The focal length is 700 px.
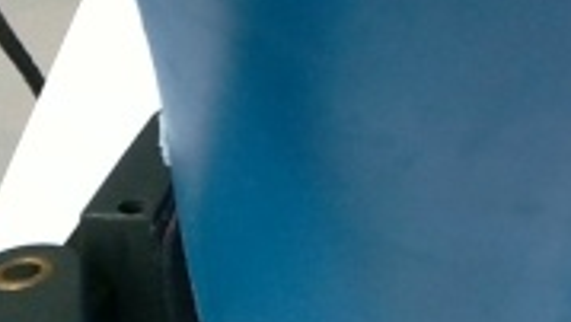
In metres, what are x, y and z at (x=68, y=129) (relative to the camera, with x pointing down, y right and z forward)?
(-0.016, -0.101, 0.335)

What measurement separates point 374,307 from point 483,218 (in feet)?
0.045

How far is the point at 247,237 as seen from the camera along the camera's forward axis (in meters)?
0.061

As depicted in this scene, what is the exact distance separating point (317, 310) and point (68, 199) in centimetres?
26.2

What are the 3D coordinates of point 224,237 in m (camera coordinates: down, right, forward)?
(0.007, -0.005, 0.064)

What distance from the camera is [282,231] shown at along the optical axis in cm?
5.8

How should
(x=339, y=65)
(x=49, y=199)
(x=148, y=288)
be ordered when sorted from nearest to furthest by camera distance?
1. (x=339, y=65)
2. (x=148, y=288)
3. (x=49, y=199)

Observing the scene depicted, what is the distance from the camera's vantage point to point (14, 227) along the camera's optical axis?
11.76 inches

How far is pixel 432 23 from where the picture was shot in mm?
42

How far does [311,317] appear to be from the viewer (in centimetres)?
6.3

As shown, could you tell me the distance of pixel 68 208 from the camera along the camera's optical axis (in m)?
0.303

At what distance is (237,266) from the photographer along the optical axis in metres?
0.065

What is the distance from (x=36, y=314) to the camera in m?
0.067

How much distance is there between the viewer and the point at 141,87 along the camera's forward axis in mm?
351

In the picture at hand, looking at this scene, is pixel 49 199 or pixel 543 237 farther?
pixel 49 199

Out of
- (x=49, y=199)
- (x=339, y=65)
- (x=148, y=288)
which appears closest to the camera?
(x=339, y=65)

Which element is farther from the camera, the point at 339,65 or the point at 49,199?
the point at 49,199

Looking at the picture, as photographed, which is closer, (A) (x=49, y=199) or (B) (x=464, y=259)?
(B) (x=464, y=259)

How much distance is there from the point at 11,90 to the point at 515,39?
3.572 feet

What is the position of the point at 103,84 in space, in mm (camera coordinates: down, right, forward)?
(-39, -91, 355)

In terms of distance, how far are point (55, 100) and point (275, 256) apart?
312 millimetres
